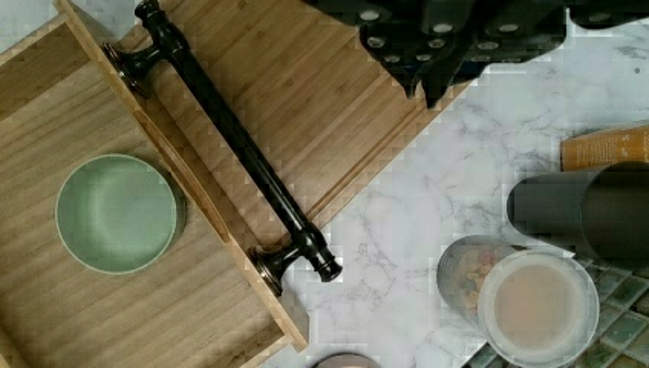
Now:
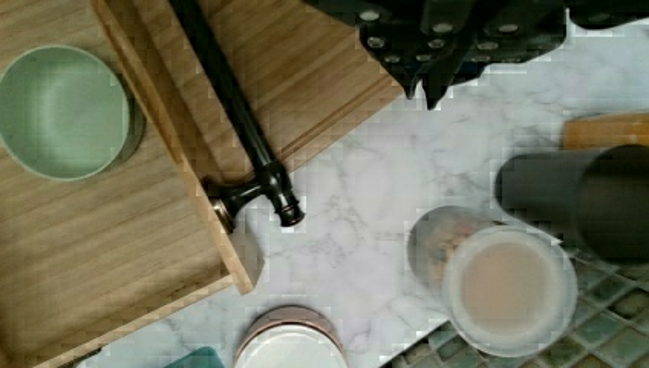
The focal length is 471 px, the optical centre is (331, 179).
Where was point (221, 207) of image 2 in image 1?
[267, 274]
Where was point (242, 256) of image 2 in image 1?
[293, 317]
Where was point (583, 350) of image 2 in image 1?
[615, 351]
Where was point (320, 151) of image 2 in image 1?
[344, 205]
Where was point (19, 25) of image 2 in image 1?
[63, 140]
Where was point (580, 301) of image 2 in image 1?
[604, 306]
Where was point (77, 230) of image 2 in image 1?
[137, 314]
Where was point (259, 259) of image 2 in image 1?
[305, 315]
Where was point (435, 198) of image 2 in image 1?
[455, 230]
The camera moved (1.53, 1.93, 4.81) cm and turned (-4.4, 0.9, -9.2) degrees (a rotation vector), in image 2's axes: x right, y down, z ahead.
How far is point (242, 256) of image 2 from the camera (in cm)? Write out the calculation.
Match in image 1: (293, 317)
Lens distortion: small
With the camera's turn undone = (293, 317) rotated by (4.4, -0.9, 9.2) degrees = (268, 271)
Disparity in x = 268 - 242 = 26 px
Pixels from centre = 268 - 331 = -63 px
Depth = (focal length * move right - pixels from centre * move ahead) / disparity = (471 * 1.53 - (-63) * 4.81) / 26 = (720.63 - (-303.03)) / 26 = 1023.66 / 26 = 39.4 cm
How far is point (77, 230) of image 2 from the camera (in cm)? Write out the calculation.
Match in image 1: (137, 314)
Lens distortion: small
With the camera's turn undone = (137, 314) rotated by (4.4, -0.9, 9.2) degrees = (115, 244)
Disparity in x = 115 - 77 = 38 px
Pixels from centre = 115 - 331 = -216 px
Depth = (focal length * move right - pixels from centre * move ahead) / disparity = (471 * 1.53 - (-216) * 4.81) / 38 = (720.63 - (-1038.96)) / 38 = 1759.59 / 38 = 46.3 cm
